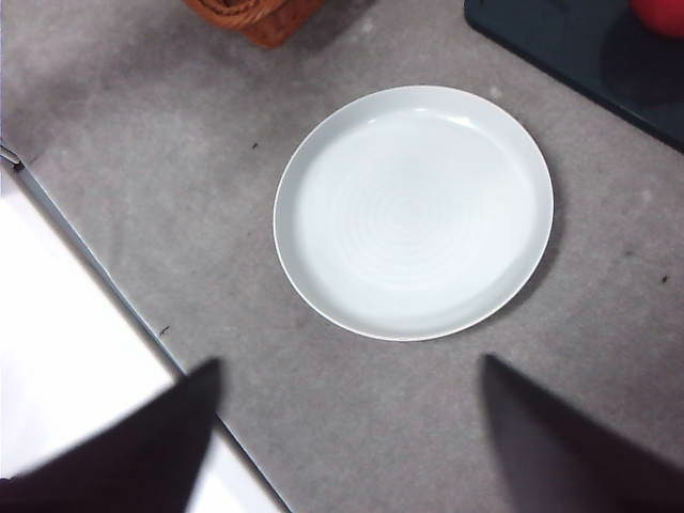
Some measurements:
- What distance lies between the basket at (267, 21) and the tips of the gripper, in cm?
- 33.7 centimetres from the fingertips.
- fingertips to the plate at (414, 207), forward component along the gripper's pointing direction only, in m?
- Approximately 0.220 metres.
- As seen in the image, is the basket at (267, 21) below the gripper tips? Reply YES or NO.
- NO.
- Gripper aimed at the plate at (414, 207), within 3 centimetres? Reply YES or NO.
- NO
